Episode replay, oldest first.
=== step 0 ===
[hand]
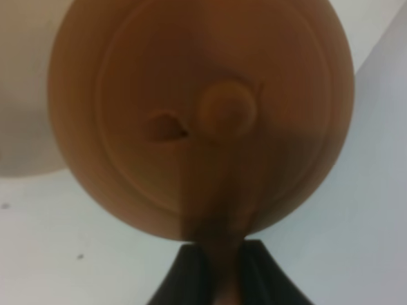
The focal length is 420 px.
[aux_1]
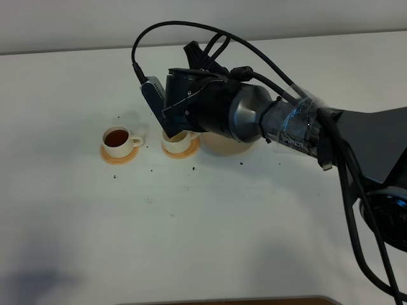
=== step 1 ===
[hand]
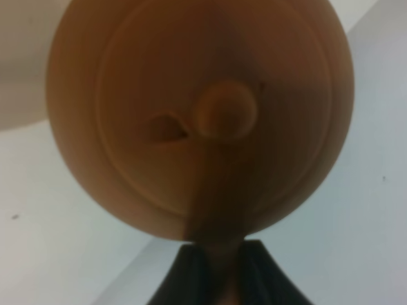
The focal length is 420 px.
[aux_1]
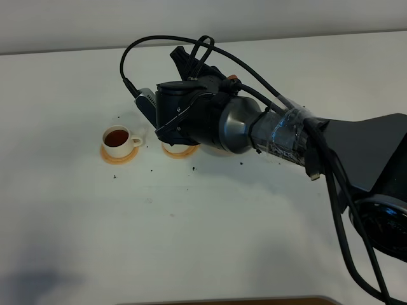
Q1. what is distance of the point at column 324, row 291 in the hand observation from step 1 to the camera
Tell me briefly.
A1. About 42 cm from the camera.

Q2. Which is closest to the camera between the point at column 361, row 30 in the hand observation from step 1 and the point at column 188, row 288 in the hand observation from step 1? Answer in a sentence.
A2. The point at column 188, row 288 in the hand observation from step 1 is nearer.

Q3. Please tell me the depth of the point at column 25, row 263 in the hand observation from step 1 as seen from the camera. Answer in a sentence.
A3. The point at column 25, row 263 in the hand observation from step 1 sits about 36 cm away.

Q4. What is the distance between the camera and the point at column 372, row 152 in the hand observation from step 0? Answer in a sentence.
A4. That's 39 cm.

